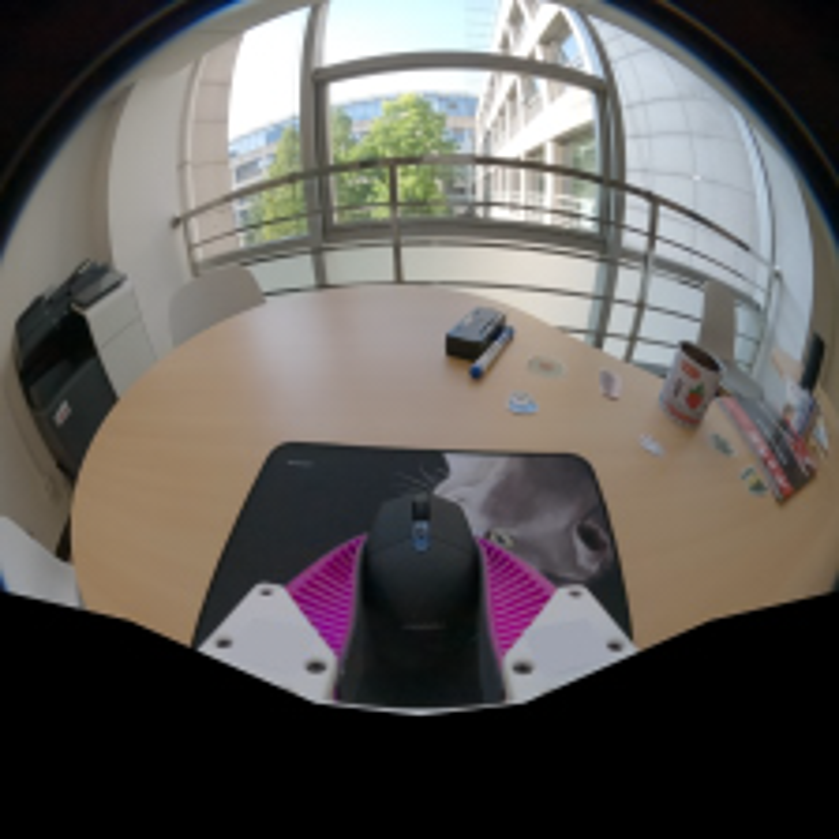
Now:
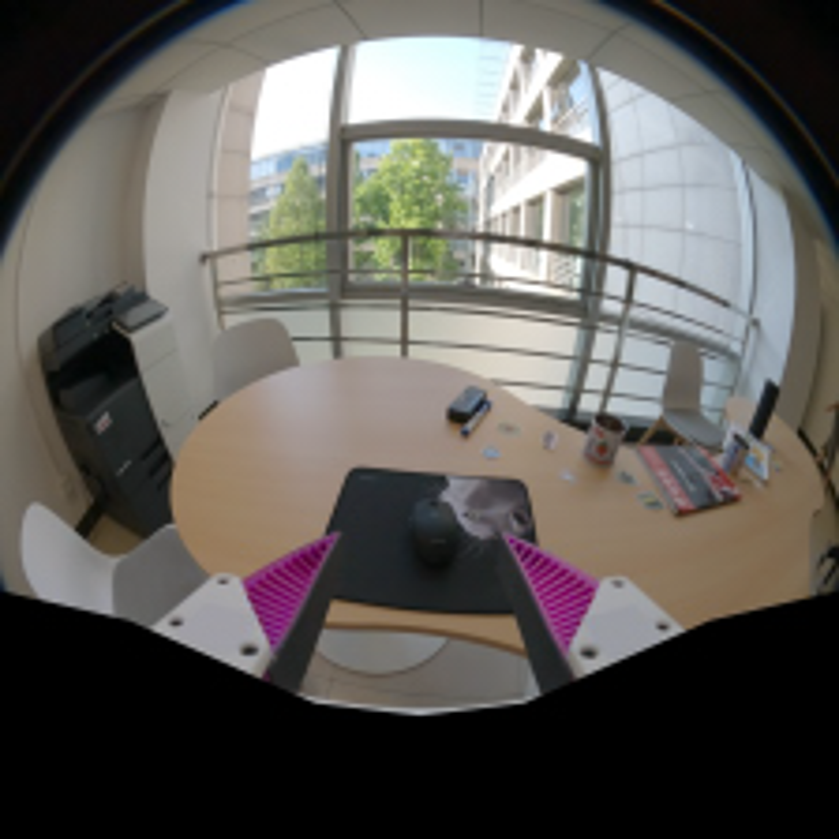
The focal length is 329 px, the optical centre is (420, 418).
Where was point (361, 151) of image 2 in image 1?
[337, 90]
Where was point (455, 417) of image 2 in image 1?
[460, 351]
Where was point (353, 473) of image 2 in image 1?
[278, 454]
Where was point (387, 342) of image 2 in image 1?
[379, 284]
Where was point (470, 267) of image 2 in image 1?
[471, 199]
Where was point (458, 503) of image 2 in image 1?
[473, 511]
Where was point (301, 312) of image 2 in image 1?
[280, 262]
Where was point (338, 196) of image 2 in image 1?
[315, 137]
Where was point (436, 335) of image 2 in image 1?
[435, 274]
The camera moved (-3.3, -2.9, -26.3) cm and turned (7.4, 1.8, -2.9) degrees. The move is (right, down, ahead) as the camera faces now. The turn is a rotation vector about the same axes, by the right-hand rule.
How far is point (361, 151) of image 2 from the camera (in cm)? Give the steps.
Same point in image 1: (337, 90)
Lens distortion: too large to triangulate
Depth ≈ 136.9 cm
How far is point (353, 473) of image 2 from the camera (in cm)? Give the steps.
Same point in image 1: (278, 454)
Lens distortion: too large to triangulate
Depth ≈ 54.6 cm
